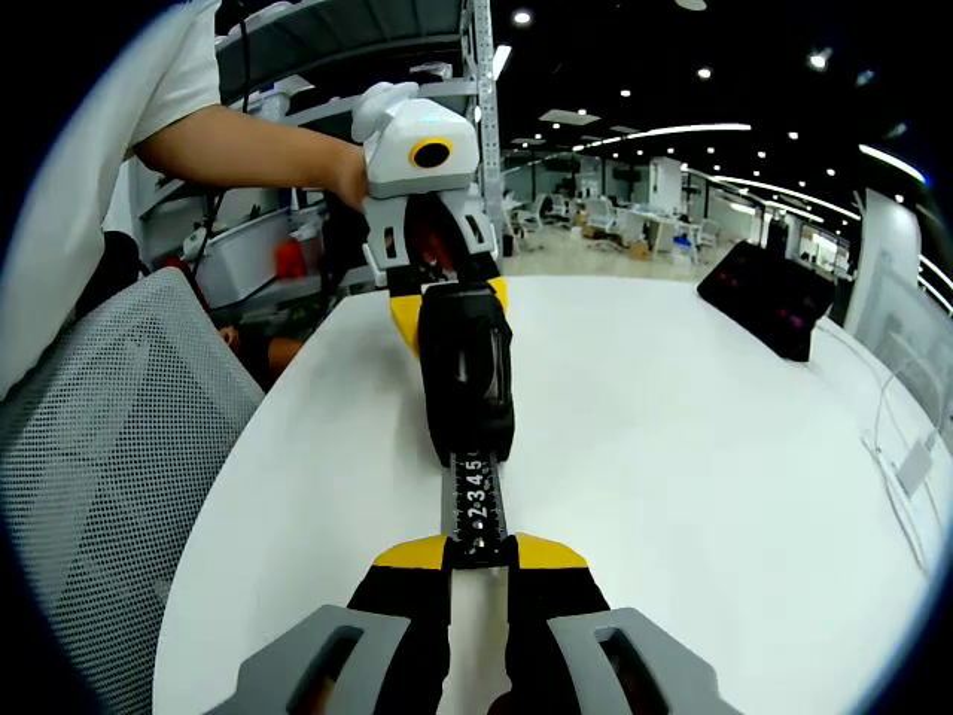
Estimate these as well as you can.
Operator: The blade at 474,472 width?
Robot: approximately 21mm
